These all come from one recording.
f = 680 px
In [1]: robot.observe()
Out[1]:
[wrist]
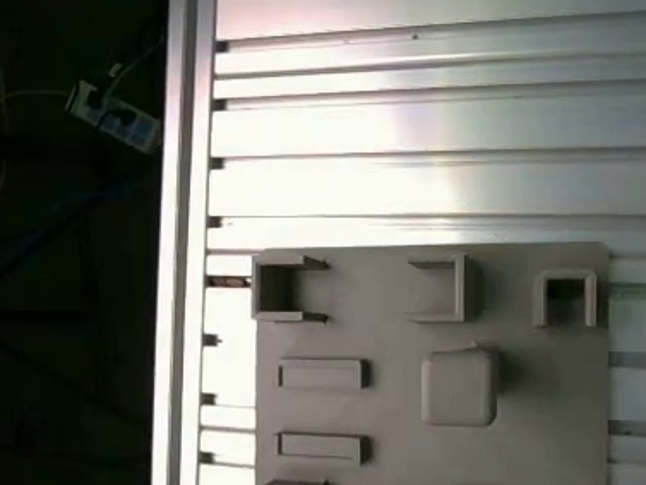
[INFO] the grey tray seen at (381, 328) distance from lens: 16.1 inches
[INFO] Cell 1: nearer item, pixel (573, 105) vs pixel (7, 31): pixel (573, 105)
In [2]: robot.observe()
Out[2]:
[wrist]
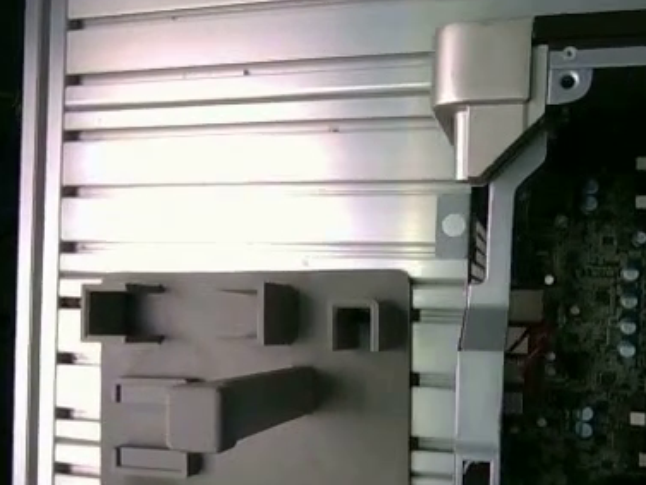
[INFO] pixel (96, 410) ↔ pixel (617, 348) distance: 13.6 inches
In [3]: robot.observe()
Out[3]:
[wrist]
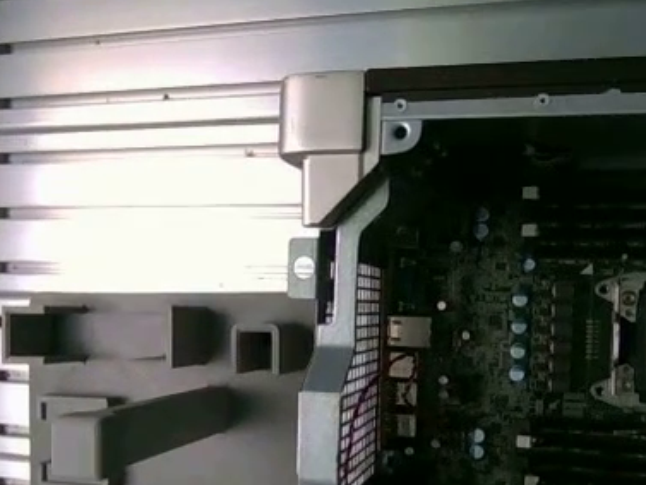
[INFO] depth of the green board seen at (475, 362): 14.5 inches
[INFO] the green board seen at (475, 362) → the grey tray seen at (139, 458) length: 7.2 inches
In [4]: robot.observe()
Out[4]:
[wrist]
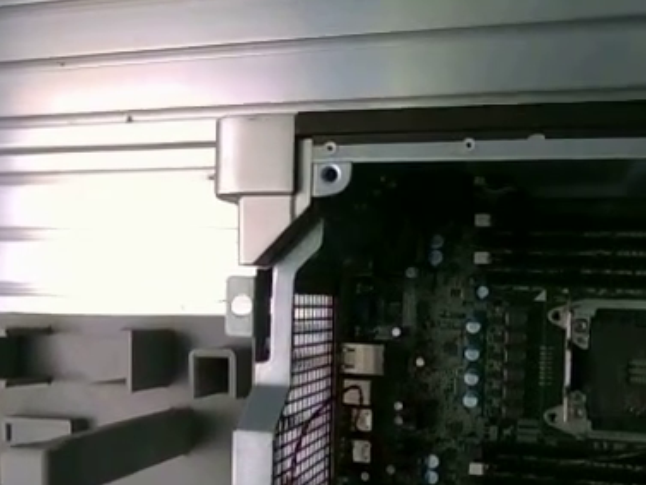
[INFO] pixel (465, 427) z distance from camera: 14.3 inches
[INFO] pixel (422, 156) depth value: 9.3 inches
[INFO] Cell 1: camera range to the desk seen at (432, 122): 16.6 inches
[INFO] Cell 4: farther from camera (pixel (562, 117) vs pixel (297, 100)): pixel (297, 100)
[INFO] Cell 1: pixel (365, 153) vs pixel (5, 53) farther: pixel (5, 53)
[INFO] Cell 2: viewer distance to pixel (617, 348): 13.8 inches
